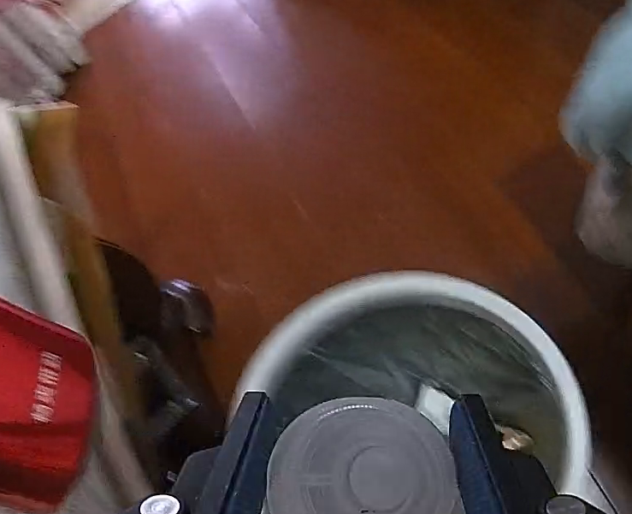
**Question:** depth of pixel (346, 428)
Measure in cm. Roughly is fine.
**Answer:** Somewhere near 13 cm.

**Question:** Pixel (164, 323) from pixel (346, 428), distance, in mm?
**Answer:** Somewhere around 590 mm.

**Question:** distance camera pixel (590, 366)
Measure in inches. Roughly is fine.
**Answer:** Roughly 21 in.

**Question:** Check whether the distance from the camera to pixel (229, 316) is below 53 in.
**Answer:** yep

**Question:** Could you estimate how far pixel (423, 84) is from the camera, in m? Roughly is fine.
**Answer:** 0.79 m.

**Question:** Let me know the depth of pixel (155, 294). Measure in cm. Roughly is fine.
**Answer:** Close to 67 cm.

